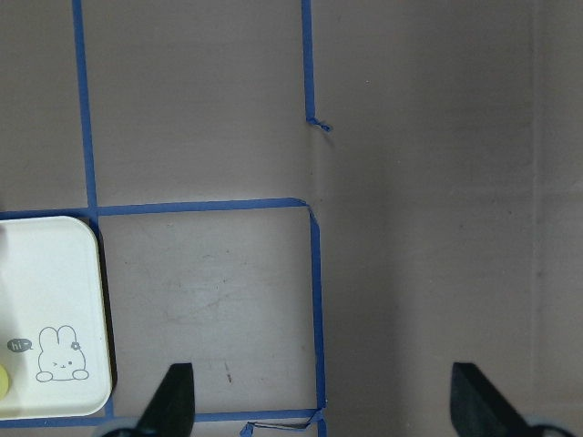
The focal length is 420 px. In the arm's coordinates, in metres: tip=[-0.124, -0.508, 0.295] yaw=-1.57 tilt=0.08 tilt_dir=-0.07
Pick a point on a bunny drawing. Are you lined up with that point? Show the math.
Bunny drawing: at (61, 359)
Where the gripper would land: (306, 263)
Offset right in the picture: about -0.275 m
Offset up in the picture: about -0.102 m
Picture right, in the arm's axes = (cos(yaw), sin(yaw)) = (cos(-1.57), sin(-1.57)) = (0.001, -1.000)
Picture up, in the arm's axes = (-sin(yaw), cos(yaw)) = (1.000, 0.001)
Move = offset right * picture right + offset up * picture up = -0.275 * (0.001, -1.000) + (-0.102) * (1.000, 0.001) = (-0.102, 0.275) m
Goal = tip + move = (-0.124, -0.508) + (-0.102, 0.275) = (-0.226, -0.233) m
Length of the move = sqrt((-0.102)^2 + 0.275^2) = 0.293 m
Lined up (within 0.02 m)? 0.293 >= 0.02, so no
